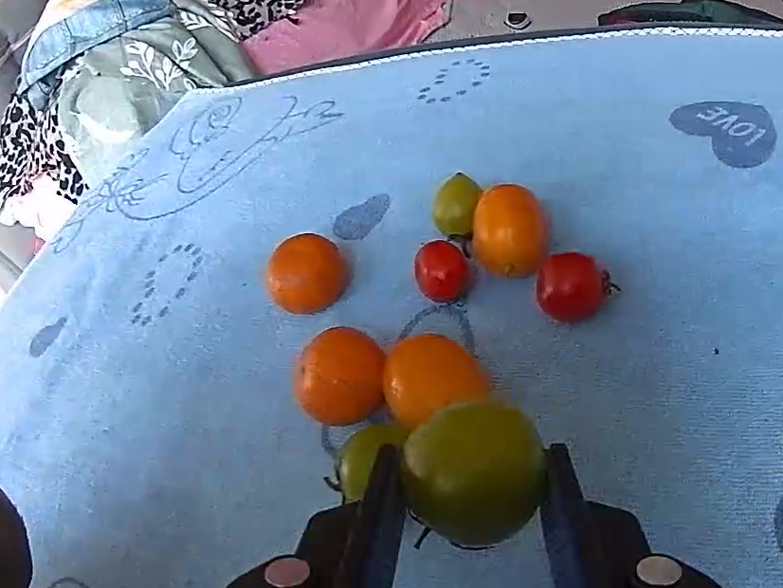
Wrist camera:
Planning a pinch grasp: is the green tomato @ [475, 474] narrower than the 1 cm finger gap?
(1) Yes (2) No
2
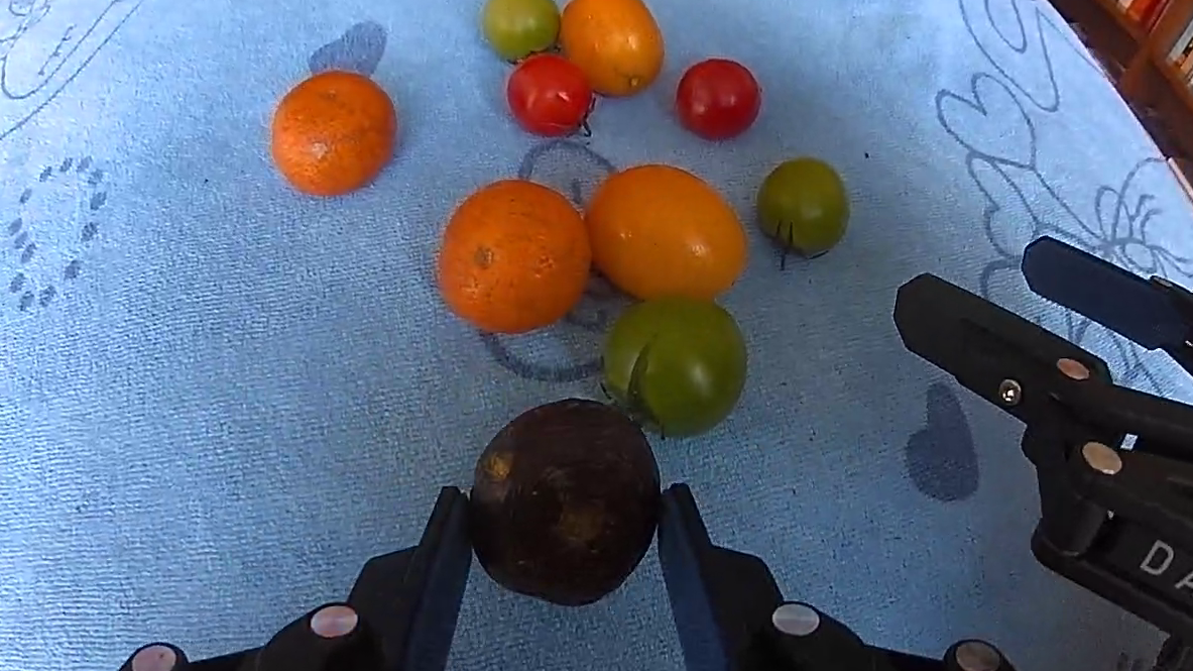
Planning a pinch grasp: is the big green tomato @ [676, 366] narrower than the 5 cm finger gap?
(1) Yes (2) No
1
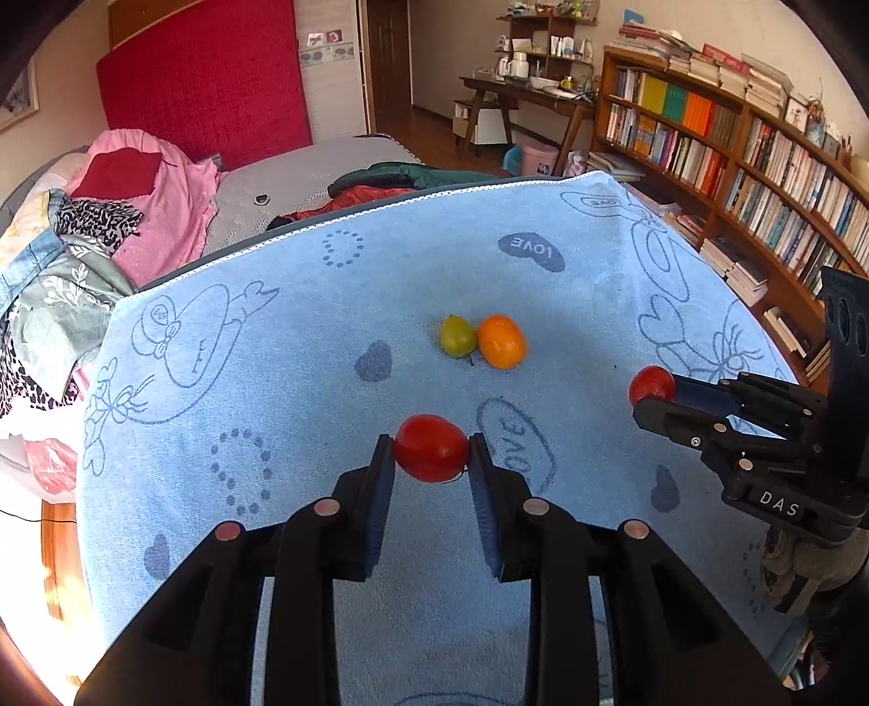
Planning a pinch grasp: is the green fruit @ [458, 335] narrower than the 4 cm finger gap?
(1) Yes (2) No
1
